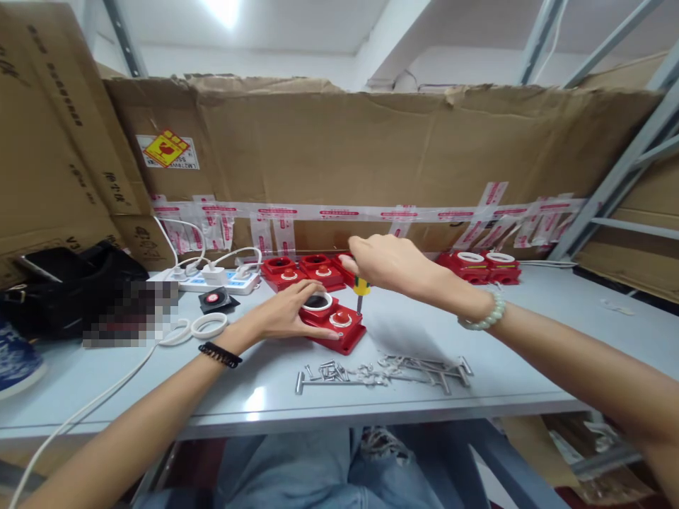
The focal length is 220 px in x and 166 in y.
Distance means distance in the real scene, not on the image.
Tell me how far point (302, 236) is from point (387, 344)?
32.9 centimetres

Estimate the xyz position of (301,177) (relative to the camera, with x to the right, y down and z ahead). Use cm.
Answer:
(-7.5, -19.8, 43.0)

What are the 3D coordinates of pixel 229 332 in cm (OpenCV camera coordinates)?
(-13.5, 12.6, 26.6)

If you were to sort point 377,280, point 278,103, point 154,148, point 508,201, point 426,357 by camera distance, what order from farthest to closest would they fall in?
point 508,201 → point 154,148 → point 278,103 → point 426,357 → point 377,280

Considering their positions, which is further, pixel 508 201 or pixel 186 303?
pixel 508 201

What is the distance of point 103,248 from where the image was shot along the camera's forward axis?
1.320 ft

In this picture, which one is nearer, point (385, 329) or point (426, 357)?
point (426, 357)

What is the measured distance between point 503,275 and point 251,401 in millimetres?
577

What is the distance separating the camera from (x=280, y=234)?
0.513 m

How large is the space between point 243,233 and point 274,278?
163mm

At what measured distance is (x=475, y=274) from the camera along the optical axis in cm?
53.3

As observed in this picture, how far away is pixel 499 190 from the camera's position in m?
0.502

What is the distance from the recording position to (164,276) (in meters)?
0.461

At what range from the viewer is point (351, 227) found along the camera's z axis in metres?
0.519

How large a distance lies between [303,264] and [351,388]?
0.312 meters

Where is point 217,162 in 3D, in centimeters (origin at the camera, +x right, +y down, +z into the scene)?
(-23.1, -22.9, 40.5)

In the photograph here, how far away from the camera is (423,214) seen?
509mm

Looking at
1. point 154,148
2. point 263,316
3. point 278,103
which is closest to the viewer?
point 263,316

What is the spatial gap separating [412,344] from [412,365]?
0.125ft

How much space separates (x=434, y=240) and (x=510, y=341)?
424 millimetres

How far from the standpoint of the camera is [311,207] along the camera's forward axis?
46.9 centimetres

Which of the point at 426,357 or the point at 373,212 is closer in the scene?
the point at 426,357

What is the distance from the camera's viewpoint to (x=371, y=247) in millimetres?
236
